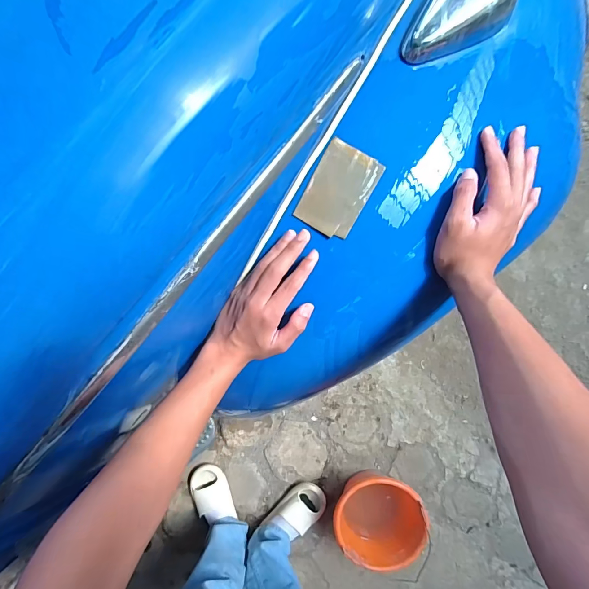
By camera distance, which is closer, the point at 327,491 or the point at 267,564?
the point at 267,564

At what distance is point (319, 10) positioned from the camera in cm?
29.2

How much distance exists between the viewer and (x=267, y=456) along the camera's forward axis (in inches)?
40.28

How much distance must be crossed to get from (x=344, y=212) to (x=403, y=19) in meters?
0.20

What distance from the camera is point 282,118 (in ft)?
0.99

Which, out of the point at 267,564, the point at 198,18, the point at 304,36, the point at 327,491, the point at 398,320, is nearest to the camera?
the point at 198,18

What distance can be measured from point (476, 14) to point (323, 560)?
125.9 cm

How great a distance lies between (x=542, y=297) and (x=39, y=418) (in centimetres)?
127.5

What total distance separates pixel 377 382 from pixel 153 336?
85.0 centimetres

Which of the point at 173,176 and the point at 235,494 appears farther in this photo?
the point at 235,494

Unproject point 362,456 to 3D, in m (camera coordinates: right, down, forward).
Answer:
(0.207, 0.501, 1.020)

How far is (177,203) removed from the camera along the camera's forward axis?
262 mm

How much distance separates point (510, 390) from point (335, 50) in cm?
31.1

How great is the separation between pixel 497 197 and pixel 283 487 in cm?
98.4

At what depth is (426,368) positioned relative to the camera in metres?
1.07

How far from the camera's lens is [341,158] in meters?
0.38

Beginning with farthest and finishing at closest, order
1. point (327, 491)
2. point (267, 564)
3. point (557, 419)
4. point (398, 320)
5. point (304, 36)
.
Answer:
point (327, 491) → point (267, 564) → point (398, 320) → point (304, 36) → point (557, 419)

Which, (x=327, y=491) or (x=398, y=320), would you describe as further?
(x=327, y=491)

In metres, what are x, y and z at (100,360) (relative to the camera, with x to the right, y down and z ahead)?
(-0.167, 0.057, 0.289)

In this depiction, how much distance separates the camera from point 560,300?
3.566ft

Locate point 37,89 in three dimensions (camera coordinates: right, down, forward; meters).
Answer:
(-0.159, -0.125, 0.224)

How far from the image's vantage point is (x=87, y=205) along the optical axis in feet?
0.77

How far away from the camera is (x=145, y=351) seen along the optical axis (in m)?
0.33
